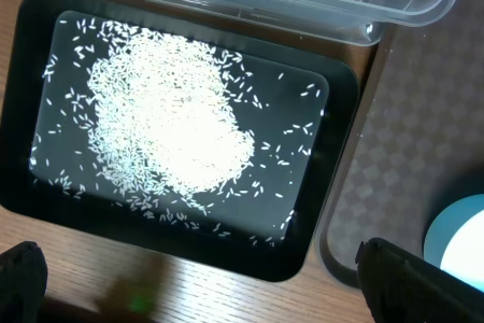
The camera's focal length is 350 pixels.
Q1. My fingers vs the black tray at <268, 262>: how far apart, left to right?
A1. It comes to 0.063 m right.

Q2. Robot, how far forward along the gripper's axis is the black tray at <268, 262> from your fingertips?
A2. About 0.160 m along the axis.

